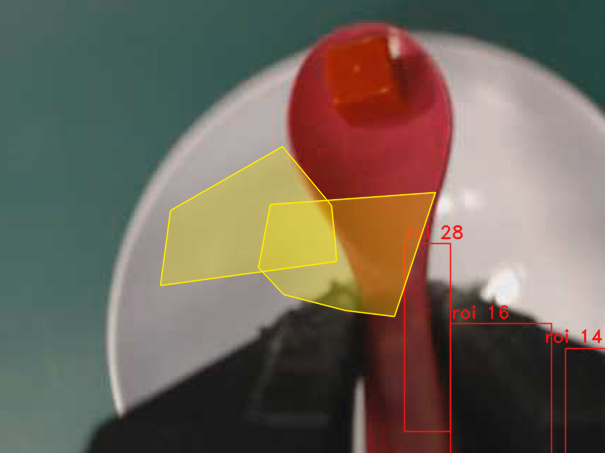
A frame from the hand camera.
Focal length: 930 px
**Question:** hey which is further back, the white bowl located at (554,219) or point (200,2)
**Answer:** Point (200,2).

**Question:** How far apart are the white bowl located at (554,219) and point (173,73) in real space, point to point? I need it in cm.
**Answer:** 17.1 cm.

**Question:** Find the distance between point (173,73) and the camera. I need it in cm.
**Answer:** 37.1 cm.

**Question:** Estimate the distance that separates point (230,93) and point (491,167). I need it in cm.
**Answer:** 12.0 cm.

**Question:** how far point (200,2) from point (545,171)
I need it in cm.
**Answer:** 17.5 cm.

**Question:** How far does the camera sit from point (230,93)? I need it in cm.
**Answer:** 36.0 cm.

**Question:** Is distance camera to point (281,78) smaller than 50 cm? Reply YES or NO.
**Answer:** YES.

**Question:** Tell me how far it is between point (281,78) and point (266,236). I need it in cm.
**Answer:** 5.3 cm.

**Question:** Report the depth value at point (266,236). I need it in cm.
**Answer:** 30.1 cm.

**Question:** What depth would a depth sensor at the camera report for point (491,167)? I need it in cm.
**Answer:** 28.2 cm.

